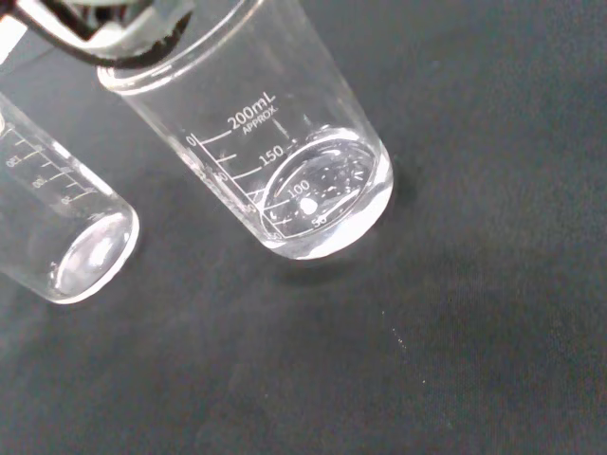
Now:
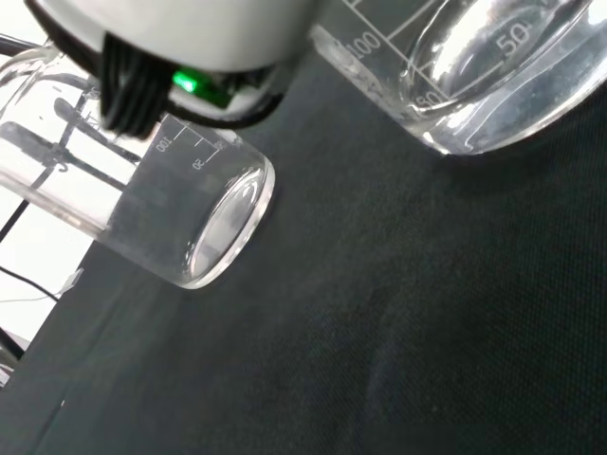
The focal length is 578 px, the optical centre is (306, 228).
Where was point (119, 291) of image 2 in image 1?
out of view
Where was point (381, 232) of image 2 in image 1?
[233, 292]
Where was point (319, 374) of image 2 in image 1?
[193, 377]
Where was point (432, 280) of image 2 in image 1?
[267, 328]
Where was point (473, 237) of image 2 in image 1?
[290, 308]
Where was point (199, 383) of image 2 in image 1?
[86, 379]
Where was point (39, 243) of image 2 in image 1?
out of view
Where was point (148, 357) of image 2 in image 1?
[17, 356]
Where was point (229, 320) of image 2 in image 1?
[108, 335]
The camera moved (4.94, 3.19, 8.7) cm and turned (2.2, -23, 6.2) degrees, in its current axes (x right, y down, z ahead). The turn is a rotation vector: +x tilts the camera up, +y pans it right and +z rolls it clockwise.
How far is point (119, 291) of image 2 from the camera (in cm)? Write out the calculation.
In image 1: out of view, so can't triangulate
Depth ≈ 32.7 cm
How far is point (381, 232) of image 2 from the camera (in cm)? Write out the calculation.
In image 1: (233, 292)
Lens distortion: small
Without the rotation = (233, 292) rotated by (-2.2, 23, -6.2) degrees = (478, 312)
Disparity in x = 478 - 381 = 97 px
Pixels from centre = 478 - 306 = 172 px
Depth = (focal length * move right - pixels from centre * move ahead) / disparity = (578 * 4.94 - 172 * 8.7) / 97 = (2855.32 - 1496.4) / 97 = 1358.92 / 97 = 14.0 cm
